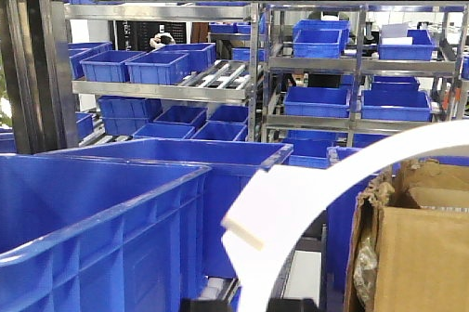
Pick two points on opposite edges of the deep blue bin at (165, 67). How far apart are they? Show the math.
True size ≈ 36.3 cm
Edge pixels: (128, 67), (188, 67)
Size in pixels = 188 - 128 = 60 px
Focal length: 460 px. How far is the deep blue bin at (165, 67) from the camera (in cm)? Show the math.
Distance from the camera = focal length × true size / size in pixels = 460 × 36.3 / 60 = 278.3 cm
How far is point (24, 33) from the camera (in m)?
0.817
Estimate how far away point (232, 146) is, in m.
1.028
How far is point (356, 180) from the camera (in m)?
0.100
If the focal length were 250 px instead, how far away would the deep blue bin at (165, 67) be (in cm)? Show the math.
Distance from the camera = focal length × true size / size in pixels = 250 × 36.3 / 60 = 151.2 cm
